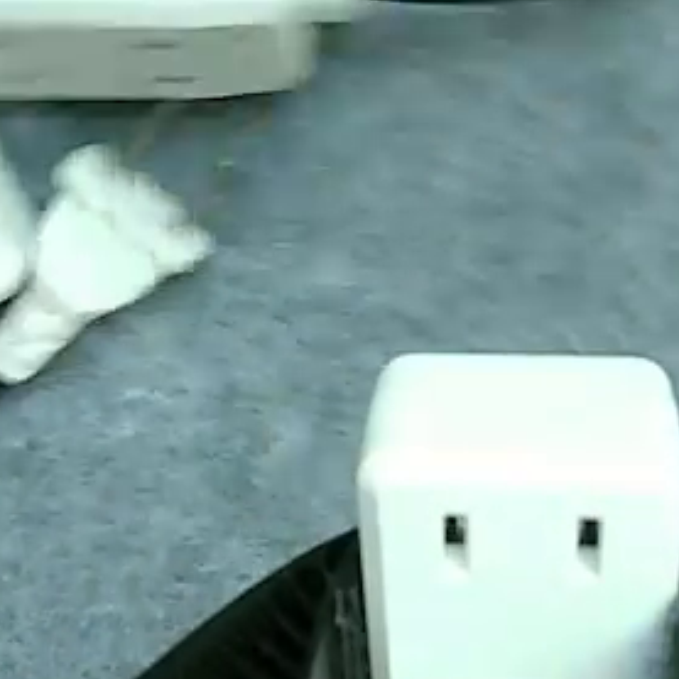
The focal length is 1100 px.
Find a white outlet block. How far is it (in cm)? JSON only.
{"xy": [525, 481], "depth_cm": 11.1}
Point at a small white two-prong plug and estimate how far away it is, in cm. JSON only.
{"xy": [116, 234], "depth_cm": 17.1}
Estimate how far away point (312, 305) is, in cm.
18.3
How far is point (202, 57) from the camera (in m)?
0.15
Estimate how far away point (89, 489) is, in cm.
19.6
